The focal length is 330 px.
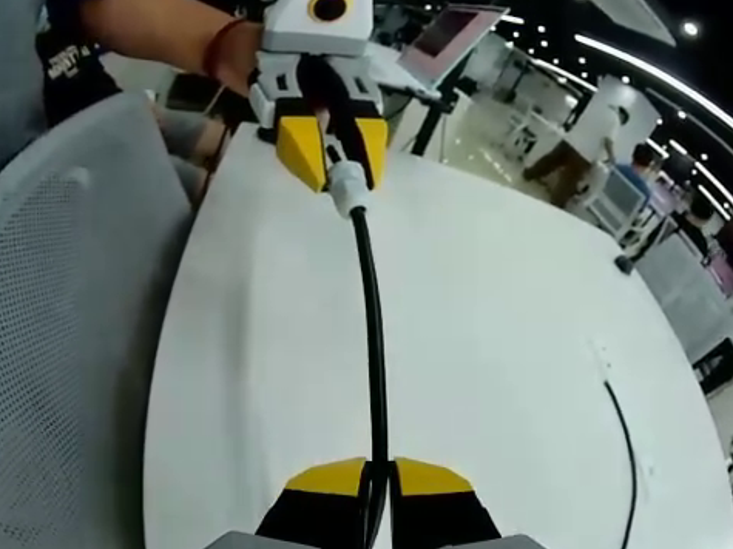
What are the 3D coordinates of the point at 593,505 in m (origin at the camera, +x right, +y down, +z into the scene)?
(0.264, 0.258, 0.237)

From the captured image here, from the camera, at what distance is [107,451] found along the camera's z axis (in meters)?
0.150

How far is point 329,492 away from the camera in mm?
73

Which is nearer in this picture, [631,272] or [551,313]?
[551,313]

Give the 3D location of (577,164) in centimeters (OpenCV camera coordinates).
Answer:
(235.3, -129.9, 298.1)

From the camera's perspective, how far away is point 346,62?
21.3 centimetres

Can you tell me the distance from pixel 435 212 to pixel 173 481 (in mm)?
504

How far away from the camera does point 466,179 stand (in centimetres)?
69.5

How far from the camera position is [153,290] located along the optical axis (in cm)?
26.7

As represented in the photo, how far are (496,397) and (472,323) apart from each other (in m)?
0.096

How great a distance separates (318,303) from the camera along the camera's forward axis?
318mm

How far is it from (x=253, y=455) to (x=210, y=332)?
0.112 meters

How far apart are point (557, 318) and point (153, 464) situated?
1.770 ft

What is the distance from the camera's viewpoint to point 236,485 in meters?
0.179

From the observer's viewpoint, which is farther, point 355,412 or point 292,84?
point 355,412

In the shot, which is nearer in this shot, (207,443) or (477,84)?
(207,443)

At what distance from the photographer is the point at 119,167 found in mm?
226

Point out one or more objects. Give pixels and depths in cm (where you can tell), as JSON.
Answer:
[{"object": "gland", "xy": [347, 193], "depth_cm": 15.9}, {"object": "cable", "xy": [374, 335]}]
